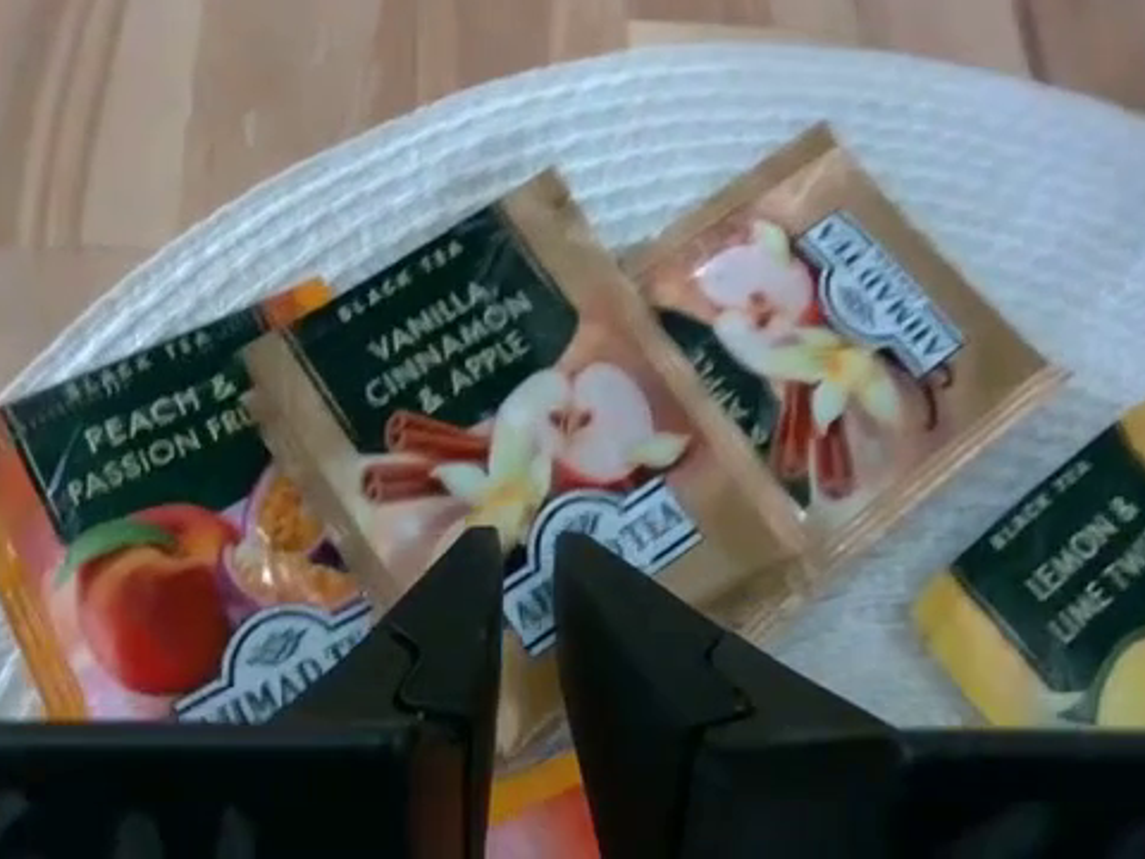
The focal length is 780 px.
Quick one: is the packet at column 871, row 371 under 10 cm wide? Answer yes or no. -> Yes
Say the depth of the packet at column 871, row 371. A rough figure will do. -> 14 cm
